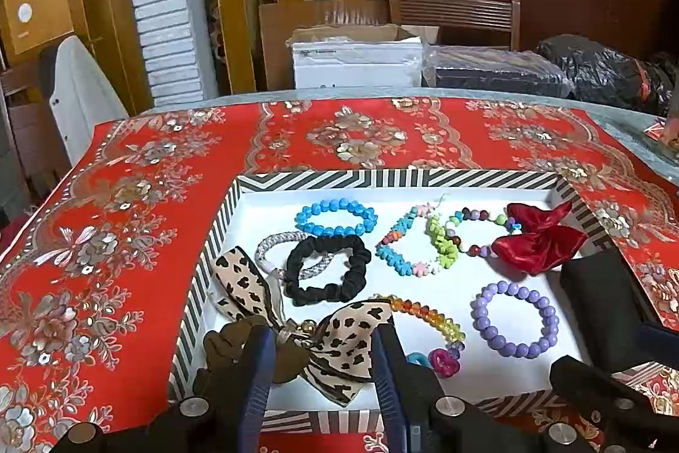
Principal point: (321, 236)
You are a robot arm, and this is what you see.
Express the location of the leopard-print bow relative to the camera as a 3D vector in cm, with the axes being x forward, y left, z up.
(21.6, -0.9, -6.1)
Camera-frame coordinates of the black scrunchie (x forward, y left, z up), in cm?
(29.9, 0.5, -0.6)
